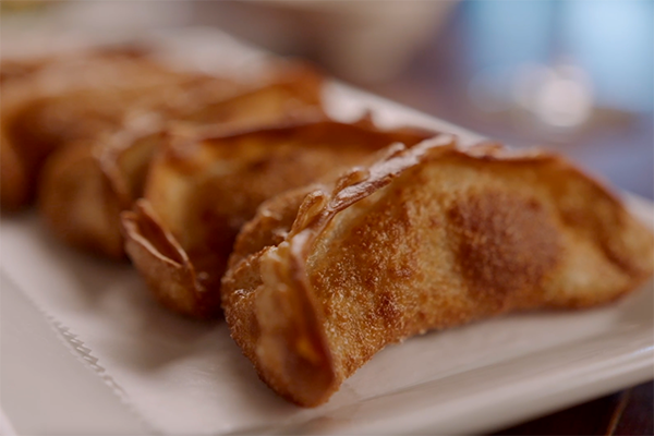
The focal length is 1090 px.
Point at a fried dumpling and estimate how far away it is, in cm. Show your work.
Position in the image: (230, 197)
Edges: (134, 263), (431, 132)
Size in the image = √((431 - 134)² + (263 - 132)²) = 325 px
True size ≈ 7.5 cm
Depth = focal length · true size / size in the image = 1090 · 7.5 / 325 = 25.2 cm
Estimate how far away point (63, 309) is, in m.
0.24
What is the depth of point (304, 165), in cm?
25.7
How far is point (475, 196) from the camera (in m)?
0.23
